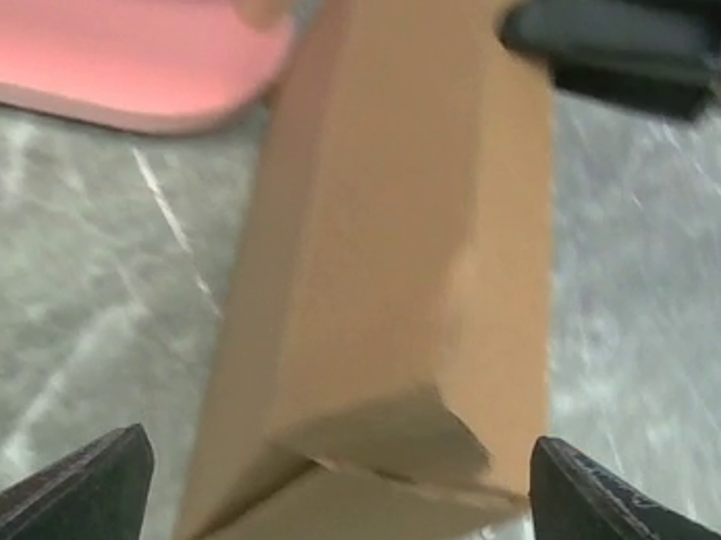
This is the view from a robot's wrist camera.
the surface at x=605, y=295 camera range - 54cm
the surface at x=611, y=196 depth - 59cm
the surface at x=641, y=403 camera range - 51cm
depth at the surface at x=248, y=119 - 48cm
the surface at x=30, y=73 camera depth - 40cm
distance from camera to the surface at x=21, y=522 - 10cm
